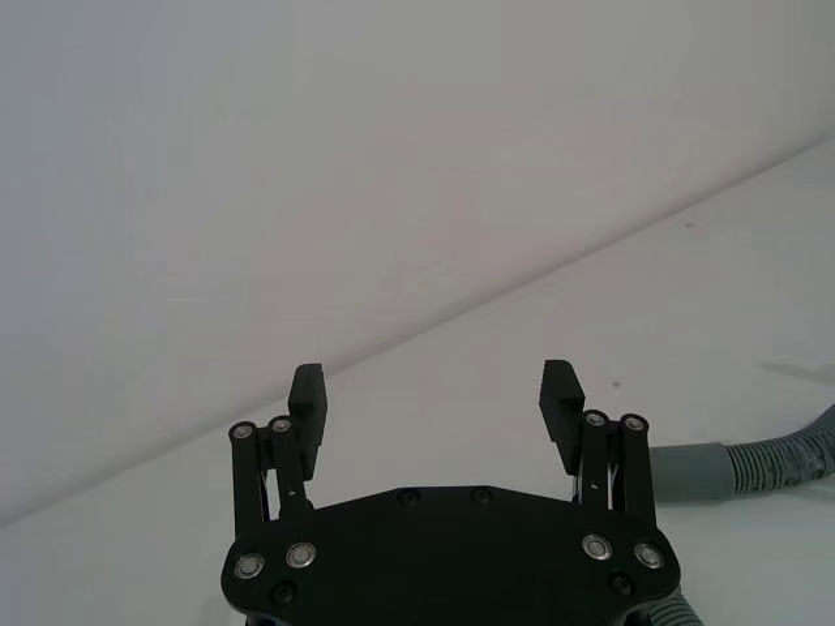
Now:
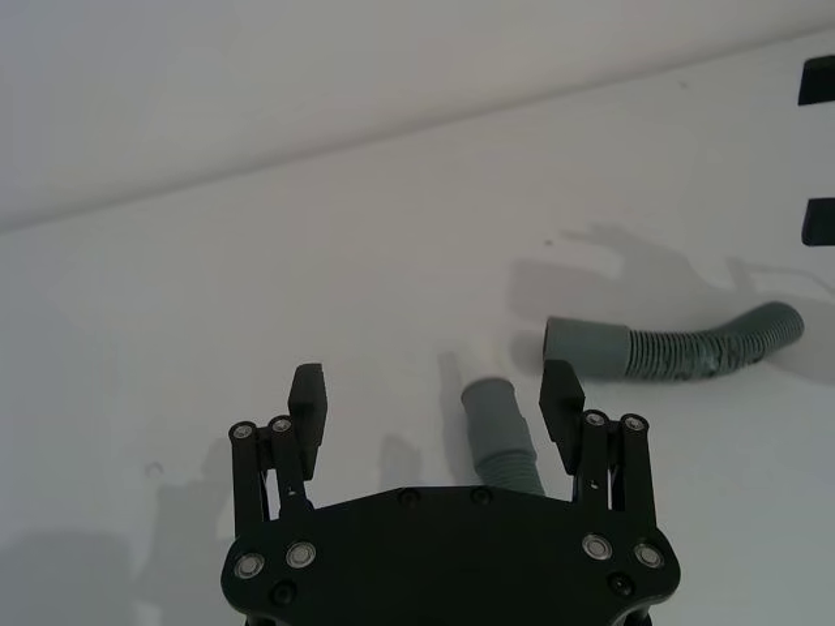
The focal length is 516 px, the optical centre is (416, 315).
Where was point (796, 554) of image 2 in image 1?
out of view
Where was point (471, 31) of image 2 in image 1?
[484, 208]
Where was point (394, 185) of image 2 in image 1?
[450, 342]
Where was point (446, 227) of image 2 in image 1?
[506, 368]
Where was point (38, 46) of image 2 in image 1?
[159, 291]
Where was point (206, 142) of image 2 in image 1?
[285, 338]
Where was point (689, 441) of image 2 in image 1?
[801, 519]
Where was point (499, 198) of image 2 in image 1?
[544, 335]
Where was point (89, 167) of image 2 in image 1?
[192, 378]
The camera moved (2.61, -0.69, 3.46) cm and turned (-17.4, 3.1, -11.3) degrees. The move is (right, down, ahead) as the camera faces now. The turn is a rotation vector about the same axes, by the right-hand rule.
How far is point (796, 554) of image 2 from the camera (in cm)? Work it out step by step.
In image 1: out of view, so can't triangulate
Estimated depth: about 19.8 cm
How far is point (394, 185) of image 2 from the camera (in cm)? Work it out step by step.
In image 1: (450, 342)
Lens distortion: small
Corrected for the turn = (450, 342) rotated by (17.4, -3.1, 11.3) degrees = (432, 187)
Disparity in x = 432 - 394 = 38 px
Pixels from centre = 432 - 416 = 16 px
Depth = (focal length * move right - pixels from centre * move ahead) / disparity = (516 * 2.61 - 16 * 3.46) / 38 = (1346.76 - 55.36) / 38 = 1291.4 / 38 = 34.0 cm
